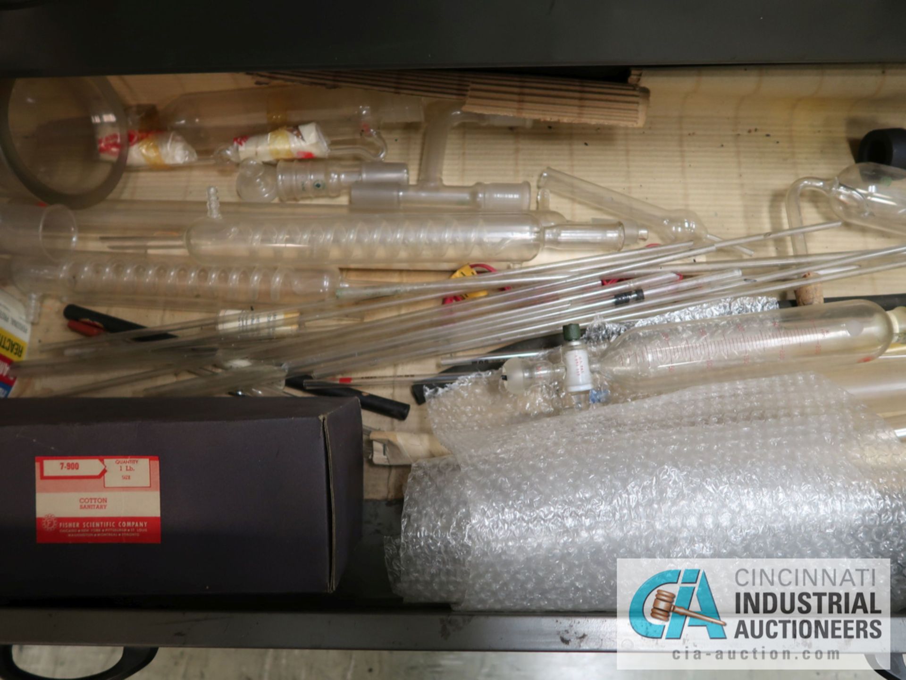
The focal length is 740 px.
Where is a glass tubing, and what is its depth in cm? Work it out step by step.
Location: (681, 255)
Edges: (148, 331), (834, 223)
Size in the image = √((834 − 148)² + (331 − 223)²) = 694 px
Real size ≈ 62.0 cm
Depth = focal length × real size ÷ size in the image = 740 × 62.0 ÷ 694 = 66.1 cm
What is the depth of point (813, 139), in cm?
74.9
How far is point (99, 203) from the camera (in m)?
0.748
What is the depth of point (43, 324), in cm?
71.3
